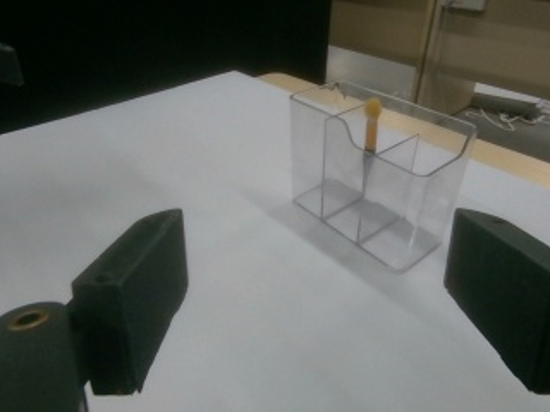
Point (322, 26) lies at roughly 1487 millimetres from the camera.
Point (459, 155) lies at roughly 241 millimetres from the camera.
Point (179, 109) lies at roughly 538 millimetres from the camera.
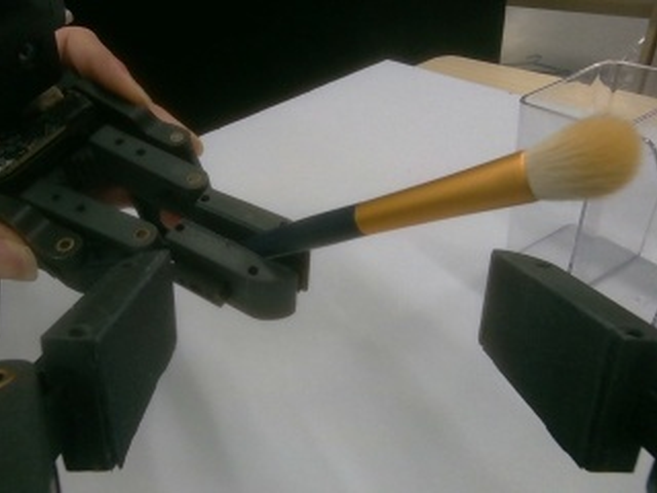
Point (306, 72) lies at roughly 1072 millimetres from the camera.
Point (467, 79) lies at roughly 545 millimetres from the camera.
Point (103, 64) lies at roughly 160 millimetres from the camera.
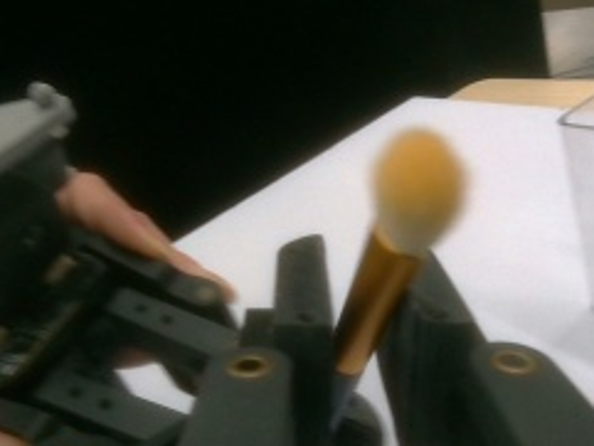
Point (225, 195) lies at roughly 1018 millimetres from the camera.
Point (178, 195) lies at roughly 968 millimetres from the camera.
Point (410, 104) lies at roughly 603 millimetres from the camera.
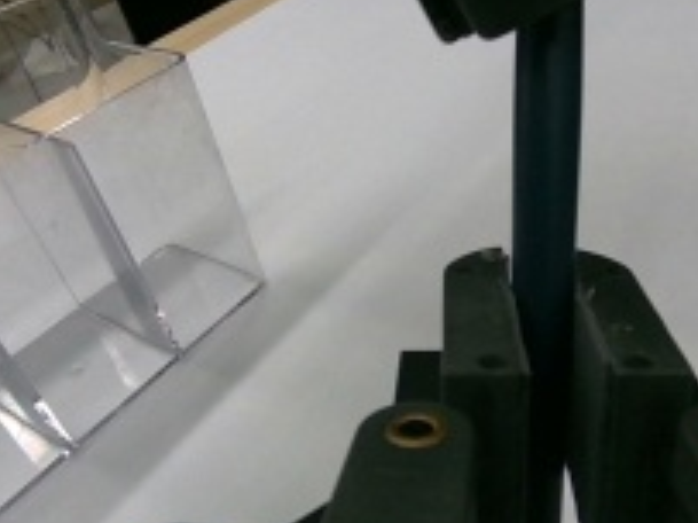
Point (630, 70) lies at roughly 346 millimetres from the camera.
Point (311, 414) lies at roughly 224 millimetres from the camera.
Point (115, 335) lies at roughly 233 millimetres from the camera.
